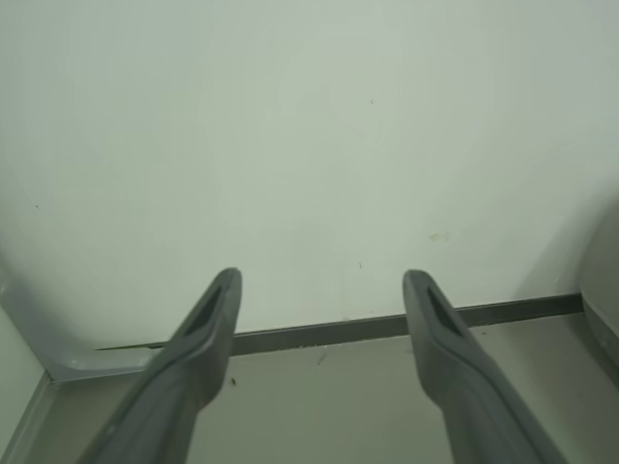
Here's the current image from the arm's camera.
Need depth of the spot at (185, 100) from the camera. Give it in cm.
49.7 cm
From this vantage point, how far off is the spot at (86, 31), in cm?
45.3 cm
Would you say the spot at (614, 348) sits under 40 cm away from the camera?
No
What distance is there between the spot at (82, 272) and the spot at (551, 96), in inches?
27.5 in
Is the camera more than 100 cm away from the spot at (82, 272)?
No
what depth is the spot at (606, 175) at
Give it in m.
0.593 m
